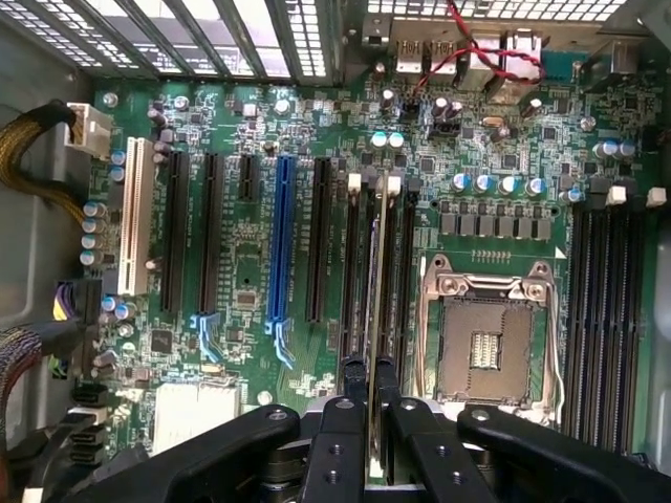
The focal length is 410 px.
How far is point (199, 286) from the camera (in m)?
0.225
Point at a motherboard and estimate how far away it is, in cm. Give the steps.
Position in the image: (283, 231)
Edges: (87, 269), (594, 240)
Span in pixels = √((594 - 87)² + (269 - 240)²) = 508 px
Actual span ≈ 28.5 cm
Distance from the camera = focal length · actual span / span in pixels = 410 · 28.5 / 508 = 23.0 cm
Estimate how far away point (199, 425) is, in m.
0.224
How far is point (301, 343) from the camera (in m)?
0.231
